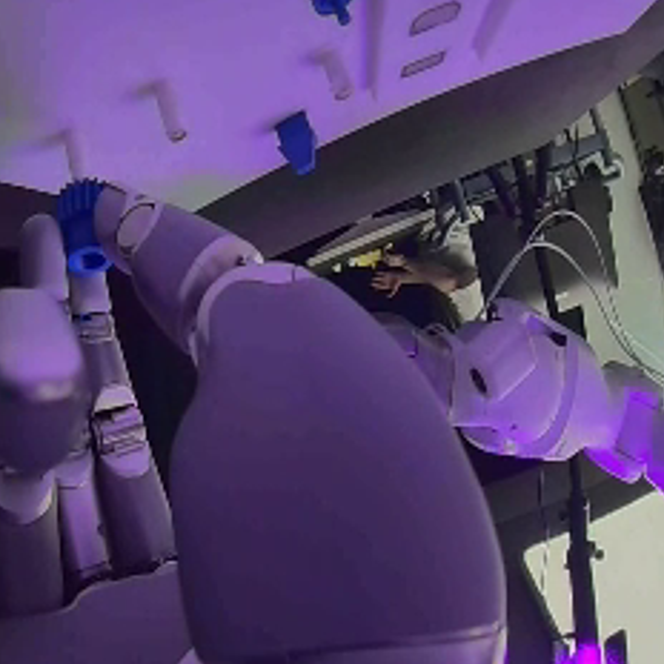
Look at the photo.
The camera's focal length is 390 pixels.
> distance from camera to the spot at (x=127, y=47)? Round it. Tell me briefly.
The spot at (x=127, y=47) sits about 10 centimeters away.
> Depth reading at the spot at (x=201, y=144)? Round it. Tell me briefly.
Close to 19 centimeters.
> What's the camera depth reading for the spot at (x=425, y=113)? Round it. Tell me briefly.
Close to 28 centimeters.
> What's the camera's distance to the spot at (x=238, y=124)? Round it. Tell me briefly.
About 18 centimeters.
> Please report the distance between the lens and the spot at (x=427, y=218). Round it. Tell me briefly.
It's 160 centimeters away.
